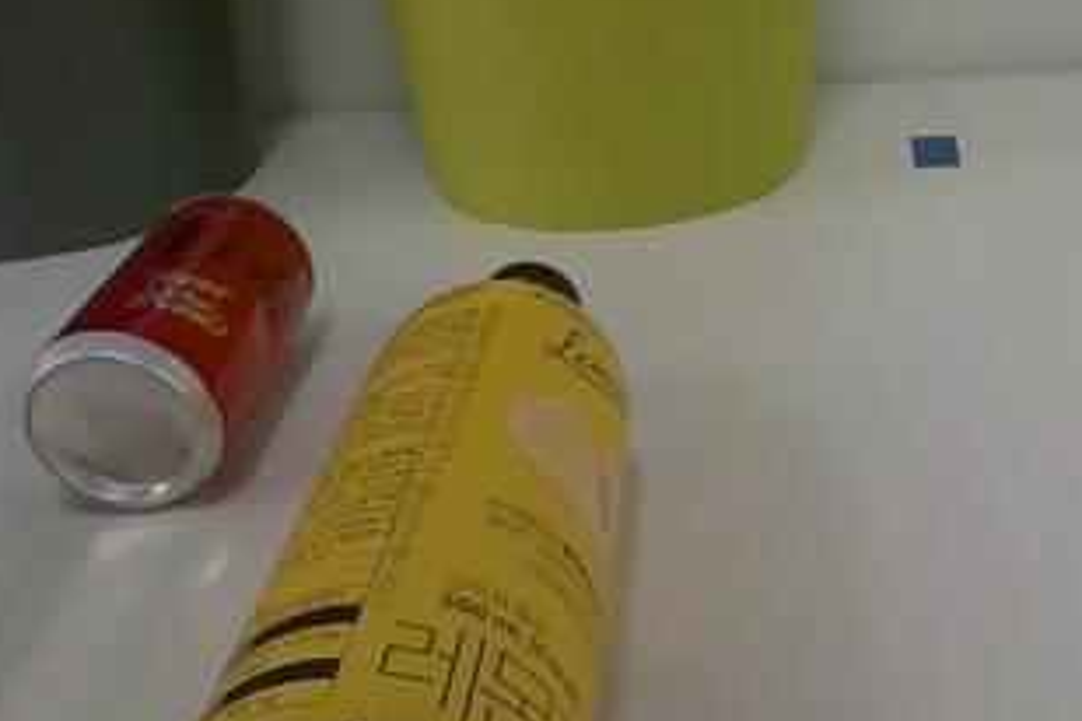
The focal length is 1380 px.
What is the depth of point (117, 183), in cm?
54.2
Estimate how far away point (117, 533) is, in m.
0.361
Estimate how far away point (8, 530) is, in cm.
36.6
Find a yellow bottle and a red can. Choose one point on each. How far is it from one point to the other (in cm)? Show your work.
Yellow bottle: at (446, 635), depth ≈ 21.5 cm
Red can: at (173, 344), depth ≈ 35.8 cm
Offset in the image plane ≈ 11.2 cm
Depth offset = 35.8 − 21.5 = 14.3 cm
Total distance = √(offset in the image plane² + depth offset²) = √(11.2² + 14.3²) = 18.2 cm
